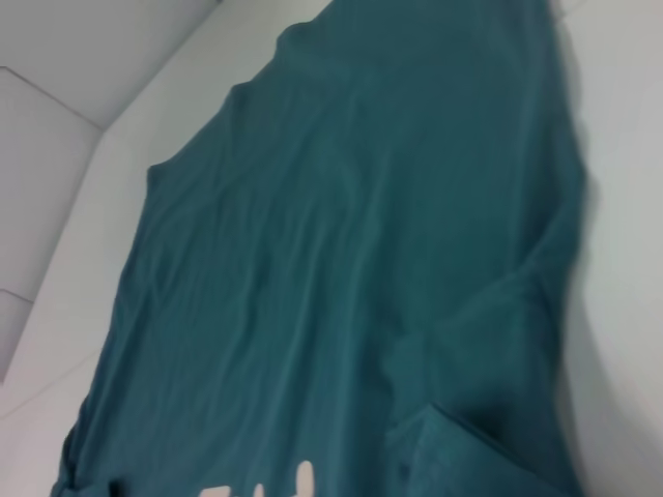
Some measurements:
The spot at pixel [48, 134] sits 112.0 centimetres from the camera.
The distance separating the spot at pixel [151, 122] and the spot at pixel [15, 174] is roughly 28.1 centimetres.
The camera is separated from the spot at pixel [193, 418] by 44.0 centimetres.
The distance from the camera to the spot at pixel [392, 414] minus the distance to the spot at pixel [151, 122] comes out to -65.9 centimetres.
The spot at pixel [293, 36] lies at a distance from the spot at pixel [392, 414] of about 43.5 centimetres.
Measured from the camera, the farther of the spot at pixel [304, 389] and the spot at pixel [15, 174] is the spot at pixel [15, 174].
